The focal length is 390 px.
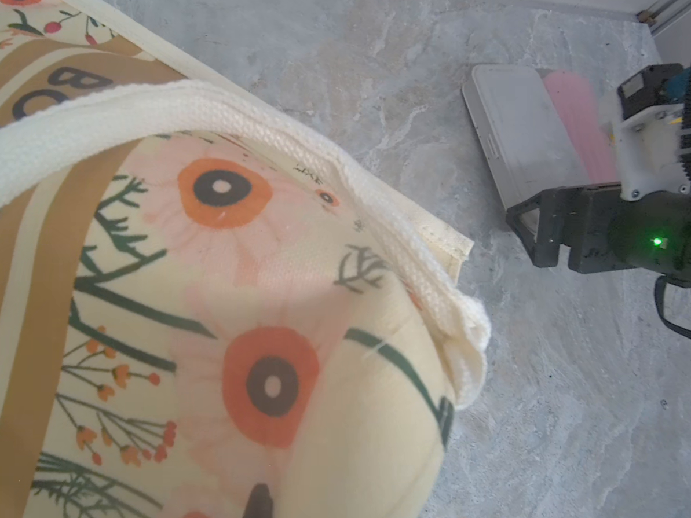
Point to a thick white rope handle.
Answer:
(109, 116)

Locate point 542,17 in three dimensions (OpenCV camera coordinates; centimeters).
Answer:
(26.4, -31.2, 60.4)

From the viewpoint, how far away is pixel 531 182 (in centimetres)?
46.5

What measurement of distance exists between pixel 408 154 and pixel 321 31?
16.1 centimetres

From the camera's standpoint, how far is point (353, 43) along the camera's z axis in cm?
45.2

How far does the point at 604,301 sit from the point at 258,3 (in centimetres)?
50.1

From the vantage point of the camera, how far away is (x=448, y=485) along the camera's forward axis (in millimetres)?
364

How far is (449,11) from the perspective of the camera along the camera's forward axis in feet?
1.736

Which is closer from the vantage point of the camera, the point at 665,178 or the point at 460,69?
the point at 665,178

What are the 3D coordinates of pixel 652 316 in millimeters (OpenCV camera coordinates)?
(357, 65, 532)

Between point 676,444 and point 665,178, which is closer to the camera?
point 665,178

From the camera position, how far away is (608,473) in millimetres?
441

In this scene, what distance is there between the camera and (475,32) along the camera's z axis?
540mm

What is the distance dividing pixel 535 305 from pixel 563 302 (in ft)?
0.135

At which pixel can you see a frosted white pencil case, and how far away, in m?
(519, 144), 0.478 m

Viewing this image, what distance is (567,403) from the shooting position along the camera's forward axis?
44.4 cm

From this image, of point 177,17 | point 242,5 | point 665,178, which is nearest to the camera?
point 665,178

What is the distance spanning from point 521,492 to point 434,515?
9.7 centimetres

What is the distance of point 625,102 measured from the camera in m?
0.353
